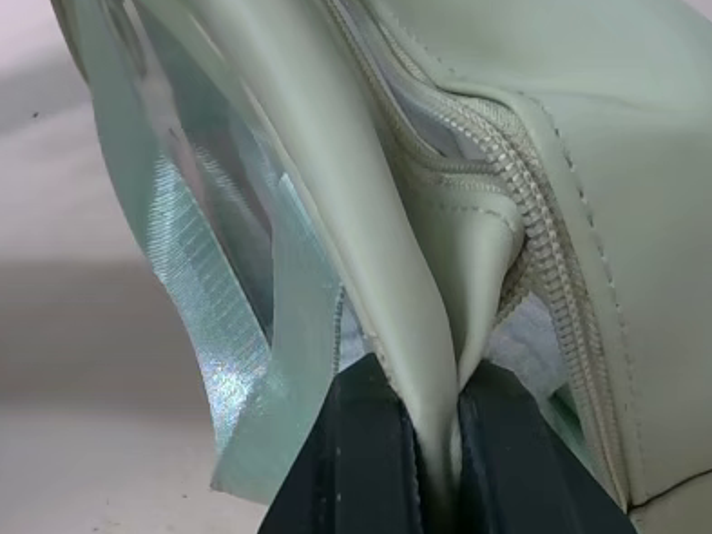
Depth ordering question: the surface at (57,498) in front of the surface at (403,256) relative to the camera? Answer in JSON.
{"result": false}
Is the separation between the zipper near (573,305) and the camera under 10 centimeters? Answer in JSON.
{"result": true}
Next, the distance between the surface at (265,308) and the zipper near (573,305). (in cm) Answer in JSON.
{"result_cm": 10.6}
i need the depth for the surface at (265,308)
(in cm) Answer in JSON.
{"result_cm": 17.7}
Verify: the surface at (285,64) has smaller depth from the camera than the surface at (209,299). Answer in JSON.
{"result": true}
